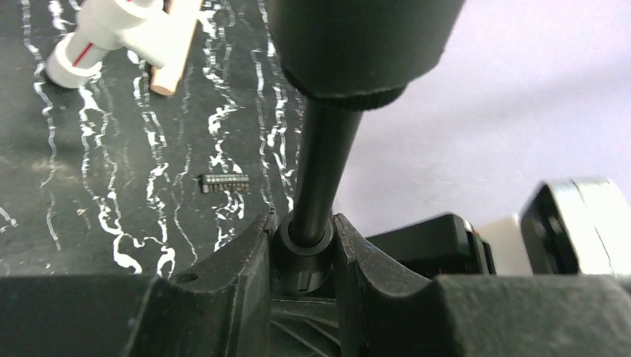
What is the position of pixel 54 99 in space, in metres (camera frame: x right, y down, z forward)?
(-0.246, -0.080, 0.307)

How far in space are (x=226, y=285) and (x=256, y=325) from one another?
0.02m

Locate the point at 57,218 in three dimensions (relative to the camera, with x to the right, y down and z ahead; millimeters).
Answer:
(-236, 34, 298)

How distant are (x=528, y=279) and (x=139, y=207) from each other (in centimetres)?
38.5

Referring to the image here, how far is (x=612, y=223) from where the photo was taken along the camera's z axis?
11.4 centimetres

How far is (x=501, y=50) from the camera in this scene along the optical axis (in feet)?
1.50

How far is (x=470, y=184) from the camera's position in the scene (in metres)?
0.49

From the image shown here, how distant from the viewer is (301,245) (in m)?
0.12

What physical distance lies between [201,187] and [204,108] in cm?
10.8

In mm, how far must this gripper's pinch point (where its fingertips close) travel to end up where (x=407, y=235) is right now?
59

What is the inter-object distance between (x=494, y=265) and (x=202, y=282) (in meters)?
0.14

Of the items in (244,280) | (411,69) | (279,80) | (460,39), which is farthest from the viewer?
(279,80)

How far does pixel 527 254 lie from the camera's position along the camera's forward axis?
14.9 centimetres

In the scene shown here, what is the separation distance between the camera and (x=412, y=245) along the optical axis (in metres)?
0.17

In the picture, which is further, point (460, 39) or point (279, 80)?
point (279, 80)

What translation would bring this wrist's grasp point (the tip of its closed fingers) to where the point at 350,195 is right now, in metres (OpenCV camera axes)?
(0.082, 0.009, 0.483)

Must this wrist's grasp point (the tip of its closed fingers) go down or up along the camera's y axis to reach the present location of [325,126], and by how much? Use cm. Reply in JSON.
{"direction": "up", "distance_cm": 3.0}

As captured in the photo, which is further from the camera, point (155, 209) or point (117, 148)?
point (155, 209)

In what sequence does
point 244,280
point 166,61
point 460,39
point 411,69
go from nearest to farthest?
1. point 411,69
2. point 244,280
3. point 166,61
4. point 460,39

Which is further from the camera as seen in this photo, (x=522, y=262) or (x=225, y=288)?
(x=522, y=262)

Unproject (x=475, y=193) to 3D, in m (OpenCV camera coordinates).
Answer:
(0.254, 0.019, 0.489)

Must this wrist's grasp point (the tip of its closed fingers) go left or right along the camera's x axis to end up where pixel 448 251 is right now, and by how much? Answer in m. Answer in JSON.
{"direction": "right", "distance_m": 0.069}

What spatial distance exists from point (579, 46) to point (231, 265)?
1.699ft

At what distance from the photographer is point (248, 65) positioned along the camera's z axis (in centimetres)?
50.5

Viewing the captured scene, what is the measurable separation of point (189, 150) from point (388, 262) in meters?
0.37

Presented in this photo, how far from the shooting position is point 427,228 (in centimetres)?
16.6

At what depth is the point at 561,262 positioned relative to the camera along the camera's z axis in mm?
124
